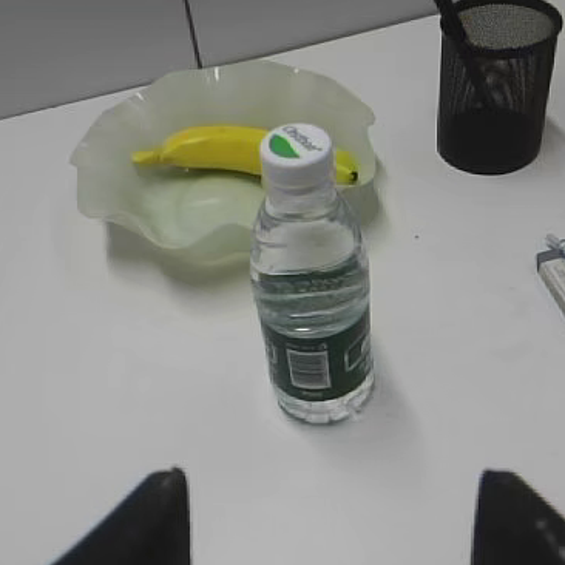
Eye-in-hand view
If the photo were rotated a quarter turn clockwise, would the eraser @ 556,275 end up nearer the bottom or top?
bottom
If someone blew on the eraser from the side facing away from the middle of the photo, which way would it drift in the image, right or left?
left
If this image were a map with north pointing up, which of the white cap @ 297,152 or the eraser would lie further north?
the white cap
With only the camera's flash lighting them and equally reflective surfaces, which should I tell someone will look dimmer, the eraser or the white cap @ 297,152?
the eraser
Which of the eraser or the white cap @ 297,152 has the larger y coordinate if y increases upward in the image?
the white cap
